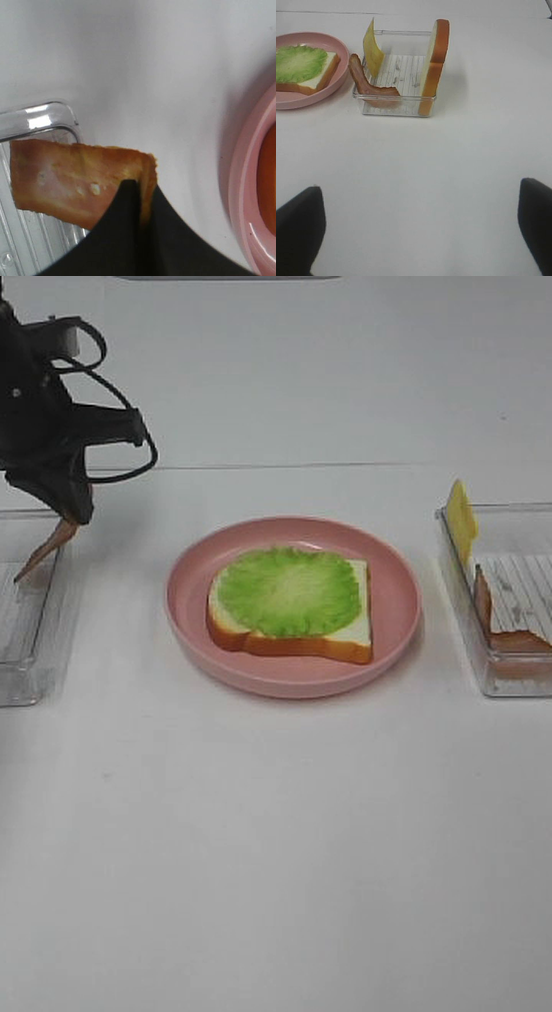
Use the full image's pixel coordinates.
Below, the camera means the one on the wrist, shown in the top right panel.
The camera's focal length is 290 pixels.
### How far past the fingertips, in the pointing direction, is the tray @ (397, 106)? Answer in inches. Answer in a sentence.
The tray @ (397, 106) lies ahead of the gripper tips, along the gripper axis, by 13.3 in.

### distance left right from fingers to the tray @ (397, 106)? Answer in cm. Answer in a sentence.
The left/right gap between the gripper fingers and the tray @ (397, 106) measures 2.5 cm to the left.

